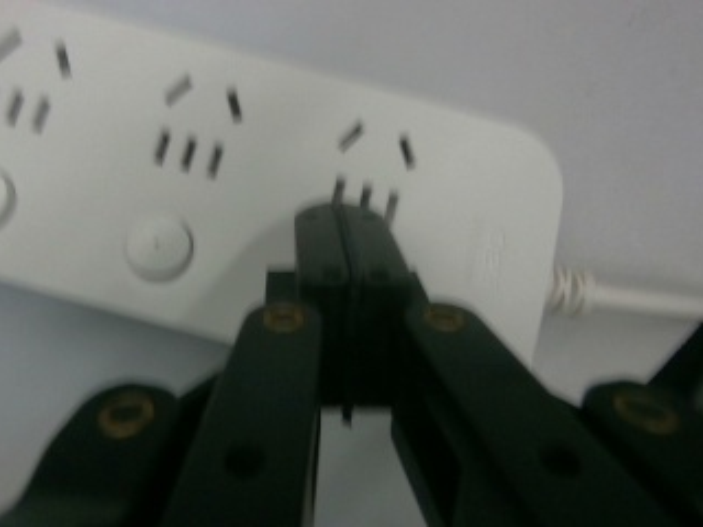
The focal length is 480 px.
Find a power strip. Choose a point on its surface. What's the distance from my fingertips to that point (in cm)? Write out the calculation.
Where the fingertips would meet: at (345, 272), depth: about 11.2 cm
Power strip: at (88, 157), depth: about 11.2 cm
Forward = object depth - fingertip depth = 11.2 - 11.2 = 0.0 cm
Right of the fingertips: about -6.0 cm
Down from the fingertips: about -2.7 cm
Straight-line distance = sqrt(forward^2 + right^2 + down^2) = sqrt(0.0^2 + (-6.0)^2 + (-2.7)^2) = 6.6 cm
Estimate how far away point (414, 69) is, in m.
0.151
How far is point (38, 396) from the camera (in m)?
0.132
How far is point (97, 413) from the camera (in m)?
0.060
